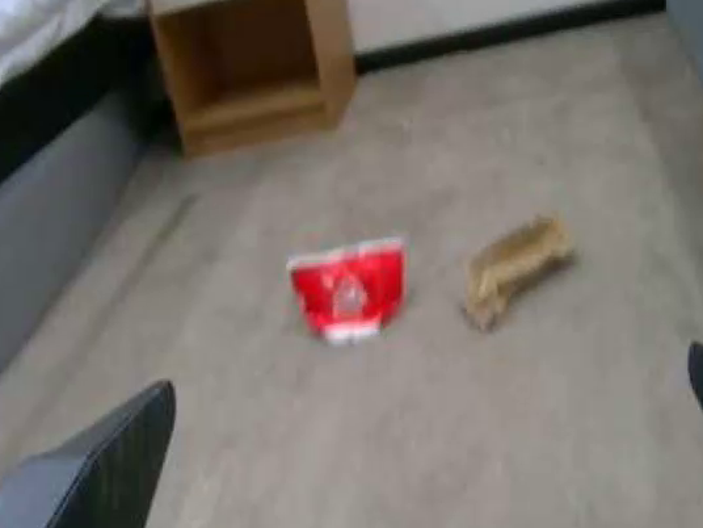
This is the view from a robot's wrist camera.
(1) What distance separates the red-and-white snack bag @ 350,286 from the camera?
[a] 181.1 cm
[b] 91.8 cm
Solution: [b] 91.8 cm
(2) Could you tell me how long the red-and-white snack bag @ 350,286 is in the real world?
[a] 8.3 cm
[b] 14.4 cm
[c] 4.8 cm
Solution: [b] 14.4 cm
